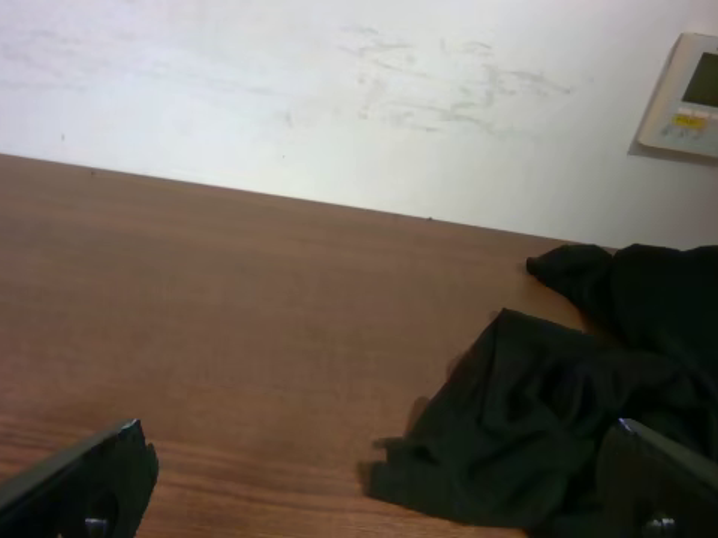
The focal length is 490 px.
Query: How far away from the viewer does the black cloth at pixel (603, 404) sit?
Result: 30.8 centimeters
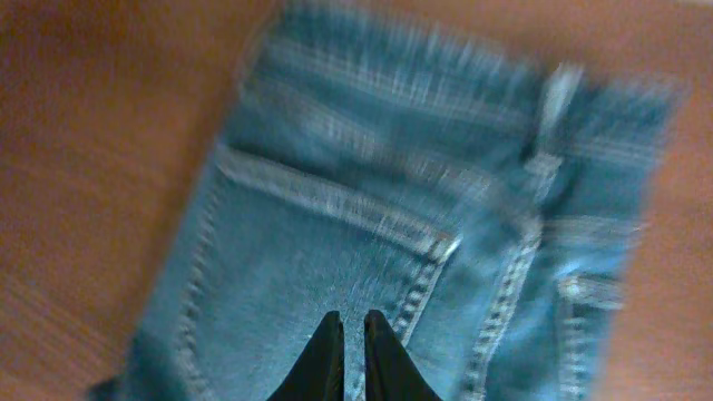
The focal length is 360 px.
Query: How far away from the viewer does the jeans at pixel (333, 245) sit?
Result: 19.3 centimeters
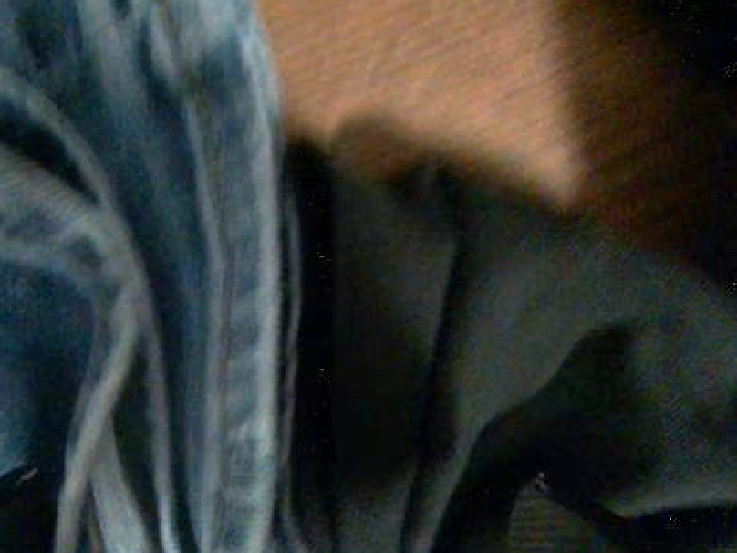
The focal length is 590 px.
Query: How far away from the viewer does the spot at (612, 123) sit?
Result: 13.2 centimeters
